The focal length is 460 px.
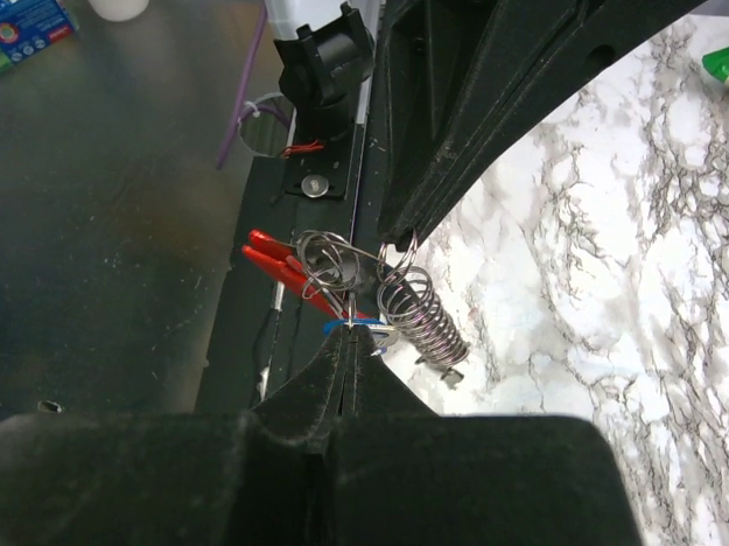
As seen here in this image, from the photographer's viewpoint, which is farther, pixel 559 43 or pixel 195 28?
pixel 195 28

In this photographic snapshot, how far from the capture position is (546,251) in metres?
0.48

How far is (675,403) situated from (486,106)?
16.56 inches

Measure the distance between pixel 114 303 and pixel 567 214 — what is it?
1.603 ft

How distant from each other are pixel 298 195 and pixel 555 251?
28.6 centimetres

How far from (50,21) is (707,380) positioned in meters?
0.87

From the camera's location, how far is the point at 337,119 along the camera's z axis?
1.659 feet

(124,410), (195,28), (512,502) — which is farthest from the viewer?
(195,28)

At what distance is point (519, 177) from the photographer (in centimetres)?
52.1

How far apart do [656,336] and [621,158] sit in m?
0.22

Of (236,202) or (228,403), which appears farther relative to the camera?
(236,202)

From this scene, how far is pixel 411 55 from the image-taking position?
0.16m

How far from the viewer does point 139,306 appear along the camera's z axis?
464mm

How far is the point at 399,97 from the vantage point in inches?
6.30

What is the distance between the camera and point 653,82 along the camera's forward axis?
576mm

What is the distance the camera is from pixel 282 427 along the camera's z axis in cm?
7.1

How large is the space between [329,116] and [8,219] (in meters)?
0.37

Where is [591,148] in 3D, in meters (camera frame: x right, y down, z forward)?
(0.270, -0.147, 0.536)

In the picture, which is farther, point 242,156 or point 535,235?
point 242,156

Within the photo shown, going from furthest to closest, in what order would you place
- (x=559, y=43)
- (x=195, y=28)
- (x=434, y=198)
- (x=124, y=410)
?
1. (x=195, y=28)
2. (x=124, y=410)
3. (x=434, y=198)
4. (x=559, y=43)

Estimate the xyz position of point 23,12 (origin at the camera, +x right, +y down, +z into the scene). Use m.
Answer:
(-0.421, -0.322, 0.567)

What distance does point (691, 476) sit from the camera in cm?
39.2

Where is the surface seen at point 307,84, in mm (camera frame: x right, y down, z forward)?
(-54, -178, 433)
